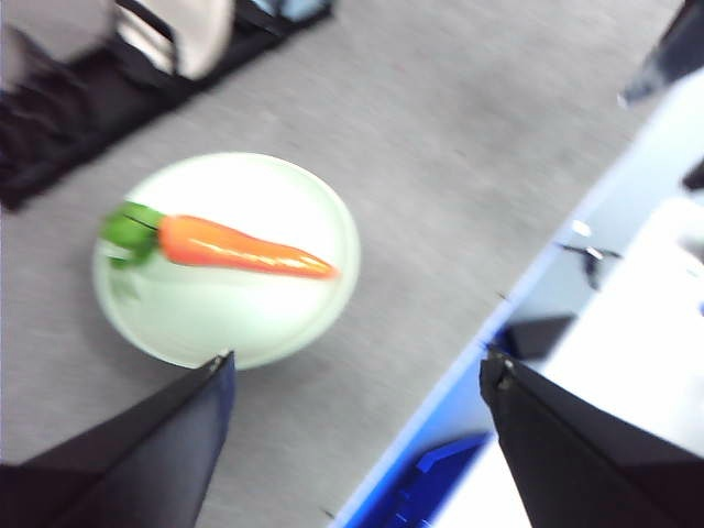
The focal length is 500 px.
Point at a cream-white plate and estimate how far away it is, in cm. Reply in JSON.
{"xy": [184, 314], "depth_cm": 39.9}
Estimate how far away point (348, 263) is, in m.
0.420
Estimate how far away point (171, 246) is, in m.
0.401
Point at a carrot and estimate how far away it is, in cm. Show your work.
Location: (191, 241)
Edges: (158, 237), (306, 252)
Apparent size = √((306 - 158)² + (252 - 237)²) = 149 px
Real size ≈ 11.8 cm
Distance from the camera = focal length × real size / apparent size = 500 × 11.8 / 149 = 39.6 cm
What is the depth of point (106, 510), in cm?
7.7
